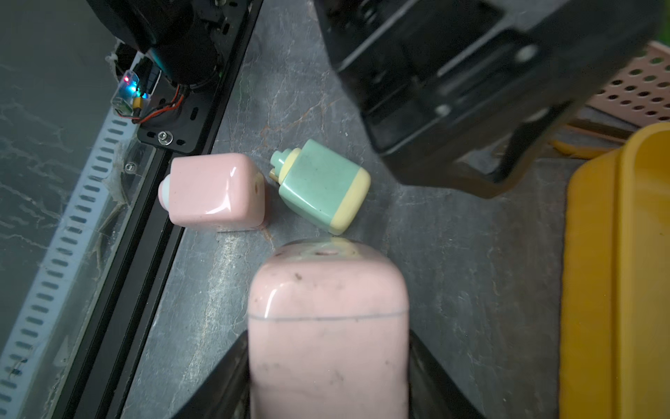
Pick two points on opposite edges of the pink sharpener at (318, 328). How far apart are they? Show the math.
True size: about 5.2 cm
Endpoints: (247, 328), (408, 328)
Size in pixels = 408 - 247 = 161 px
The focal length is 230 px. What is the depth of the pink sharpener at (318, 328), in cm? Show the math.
Depth = focal length * true size / size in pixels = 230 * 5.2 / 161 = 7.4 cm
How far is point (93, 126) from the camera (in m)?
0.270
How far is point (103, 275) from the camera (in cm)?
24.2
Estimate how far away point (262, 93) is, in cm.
28.7
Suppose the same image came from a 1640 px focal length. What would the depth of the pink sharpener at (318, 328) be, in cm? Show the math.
Depth = focal length * true size / size in pixels = 1640 * 5.2 / 161 = 53.0 cm
